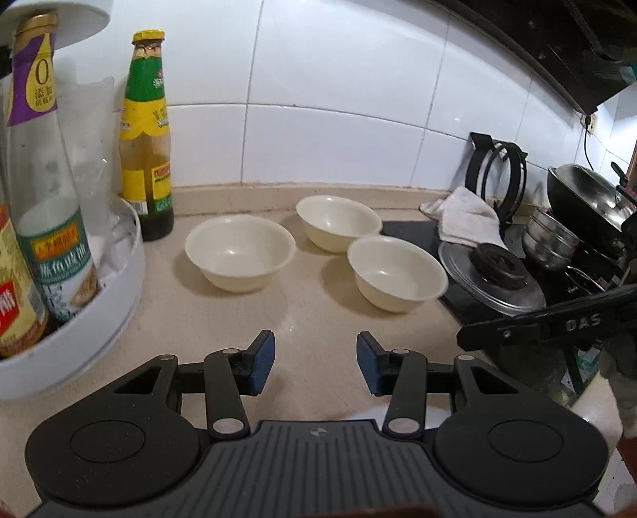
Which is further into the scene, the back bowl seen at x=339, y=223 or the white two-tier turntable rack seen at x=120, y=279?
the back bowl
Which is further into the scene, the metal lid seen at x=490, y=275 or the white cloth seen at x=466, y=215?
the white cloth
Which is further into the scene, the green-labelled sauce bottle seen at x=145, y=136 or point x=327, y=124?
point x=327, y=124
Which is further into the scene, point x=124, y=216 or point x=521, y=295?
point x=521, y=295
